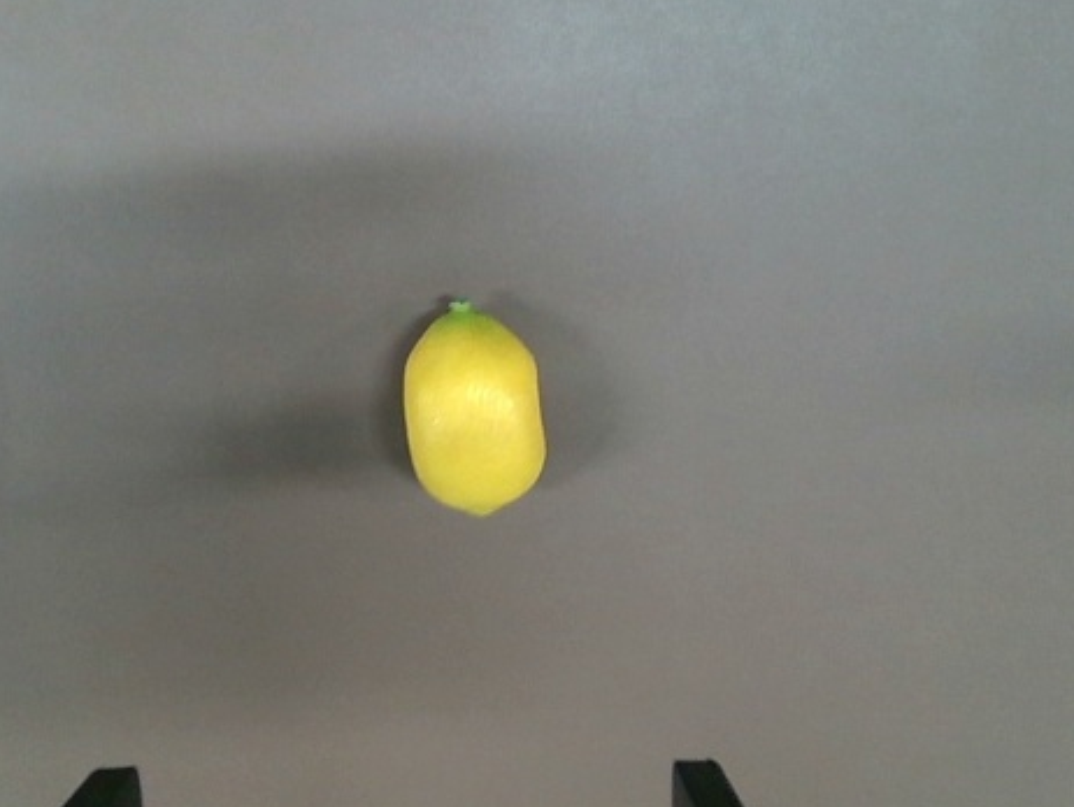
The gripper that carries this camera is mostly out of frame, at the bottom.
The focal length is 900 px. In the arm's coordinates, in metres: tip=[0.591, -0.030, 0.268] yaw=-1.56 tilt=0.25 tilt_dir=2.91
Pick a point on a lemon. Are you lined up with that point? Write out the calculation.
Lemon: at (473, 410)
Spot straight below the gripper: (469, 414)
Error right in the picture ≈ 0.001 m
Error up in the picture ≈ 0.002 m
Picture right, in the arm's axes = (cos(yaw), sin(yaw)) = (cos(-1.56), sin(-1.56)) = (0.011, -1.000)
Picture up, in the arm's axes = (-sin(yaw), cos(yaw)) = (1.000, 0.011)
Move = error right * picture right + error up * picture up = 0.001 * (0.011, -1.000) + 0.002 * (1.000, 0.011) = (0.002, -0.001) m
New position = tip + move = (0.591, -0.030) + (0.002, -0.001) = (0.593, -0.031) m
Length of the move = sqrt(0.002^2 + (-0.001)^2) = 0.002 m
Lined up (within 0.02 m)? 0.002 < 0.02, so yes
